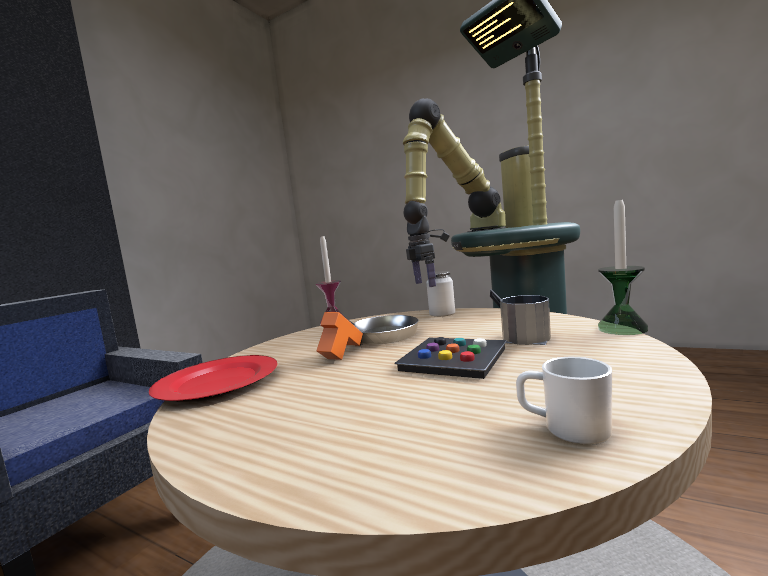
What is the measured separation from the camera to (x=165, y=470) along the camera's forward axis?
1.690 feet

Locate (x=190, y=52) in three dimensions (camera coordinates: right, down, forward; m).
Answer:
(-1.644, -2.001, 3.253)

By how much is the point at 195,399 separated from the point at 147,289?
256.2 cm

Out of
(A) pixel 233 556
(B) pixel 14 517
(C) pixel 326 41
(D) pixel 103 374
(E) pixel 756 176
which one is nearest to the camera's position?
(B) pixel 14 517

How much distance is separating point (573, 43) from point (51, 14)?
335.3cm

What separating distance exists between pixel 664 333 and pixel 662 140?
136.6 cm

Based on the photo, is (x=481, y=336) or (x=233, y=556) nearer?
(x=481, y=336)

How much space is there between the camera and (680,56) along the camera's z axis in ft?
8.230

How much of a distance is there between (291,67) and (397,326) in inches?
152.19

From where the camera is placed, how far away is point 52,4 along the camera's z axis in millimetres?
2221

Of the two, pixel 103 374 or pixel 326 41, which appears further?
pixel 326 41

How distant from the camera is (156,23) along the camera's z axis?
3008mm

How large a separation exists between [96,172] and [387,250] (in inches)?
92.32

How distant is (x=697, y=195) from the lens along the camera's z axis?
101.82 inches

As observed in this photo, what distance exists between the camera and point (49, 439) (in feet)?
3.827

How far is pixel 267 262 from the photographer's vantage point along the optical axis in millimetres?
3932

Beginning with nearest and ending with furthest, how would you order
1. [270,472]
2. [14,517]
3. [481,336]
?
[270,472] < [481,336] < [14,517]

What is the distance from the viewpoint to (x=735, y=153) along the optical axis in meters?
2.459

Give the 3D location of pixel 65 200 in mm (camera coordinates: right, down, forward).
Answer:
(-1870, -514, 2248)

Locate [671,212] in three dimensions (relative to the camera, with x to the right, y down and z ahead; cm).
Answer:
(200.5, -52.6, 267.0)

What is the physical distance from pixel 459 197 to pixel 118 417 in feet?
9.437

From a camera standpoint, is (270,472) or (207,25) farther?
(207,25)

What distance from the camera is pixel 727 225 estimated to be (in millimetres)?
2538
